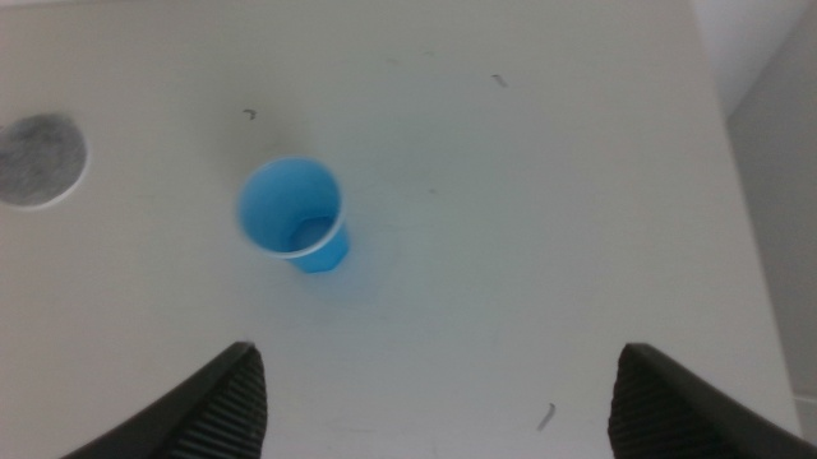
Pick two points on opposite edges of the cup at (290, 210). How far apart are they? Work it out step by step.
True size ≈ 7.4 cm
Opposite edges: (284, 158), (297, 266)
Apparent size = √((297 - 284)² + (266 - 158)²) = 109 px
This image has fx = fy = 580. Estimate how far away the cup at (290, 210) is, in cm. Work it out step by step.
Depth = focal length × true size / apparent size = 580 × 7.4 / 109 = 39.4 cm
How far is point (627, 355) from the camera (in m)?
0.112
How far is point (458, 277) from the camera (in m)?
0.419
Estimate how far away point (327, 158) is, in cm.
46.8
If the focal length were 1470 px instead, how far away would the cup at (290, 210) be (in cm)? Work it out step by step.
Depth = focal length × true size / apparent size = 1470 × 7.4 / 109 = 99.8 cm
